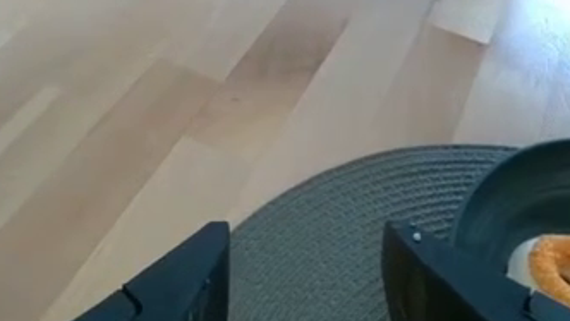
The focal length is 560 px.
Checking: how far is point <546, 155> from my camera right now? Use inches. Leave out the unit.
11.6
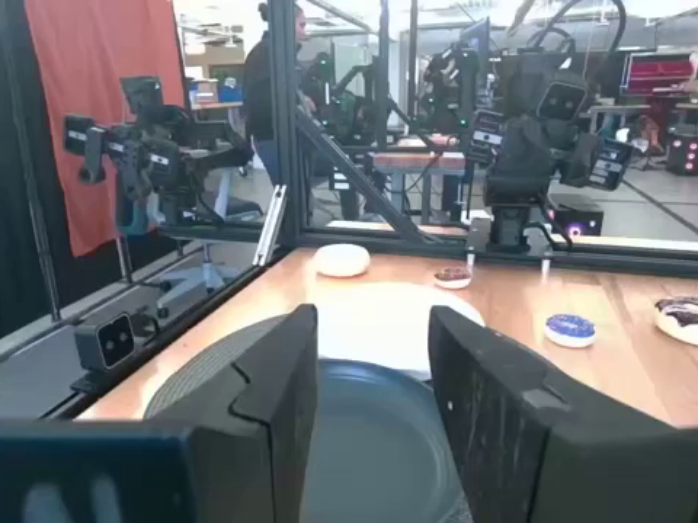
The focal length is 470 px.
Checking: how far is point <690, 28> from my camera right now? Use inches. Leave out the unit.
139.7
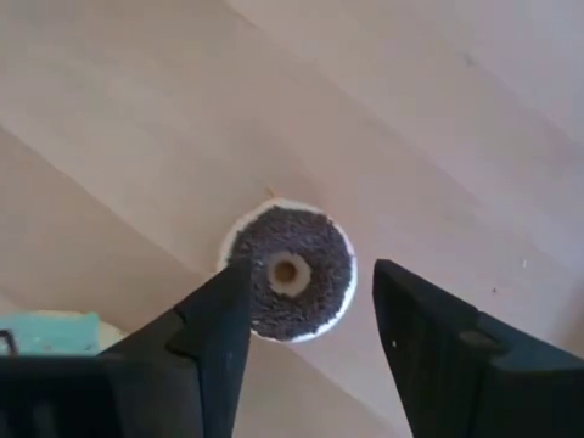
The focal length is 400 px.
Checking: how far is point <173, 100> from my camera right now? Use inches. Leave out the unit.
6.2
